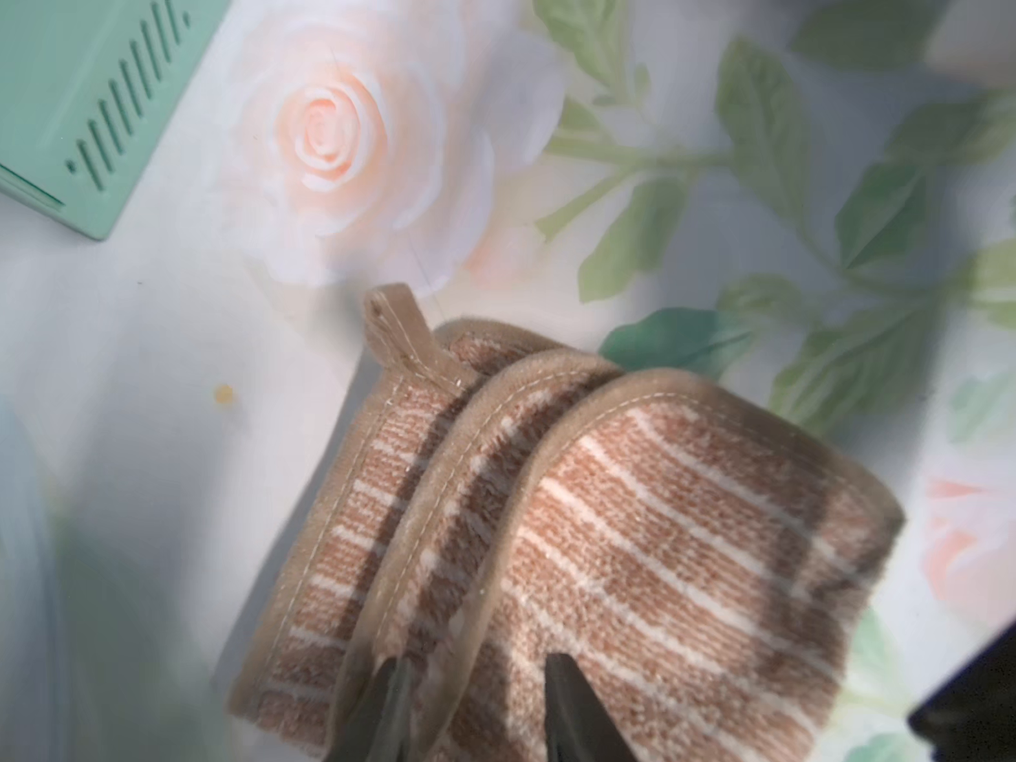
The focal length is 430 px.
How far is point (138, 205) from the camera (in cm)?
13.7
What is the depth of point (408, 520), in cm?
11.3
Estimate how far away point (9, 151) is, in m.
0.11
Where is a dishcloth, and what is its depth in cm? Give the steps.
Pixel: (687, 559)
Edges: (497, 543), (830, 708)
Size in the image = √((830 − 497)² + (708 − 543)²) = 372 px
True size ≈ 9.7 cm
Distance from the camera = focal length × true size / size in the image = 430 × 9.7 / 372 = 11.2 cm
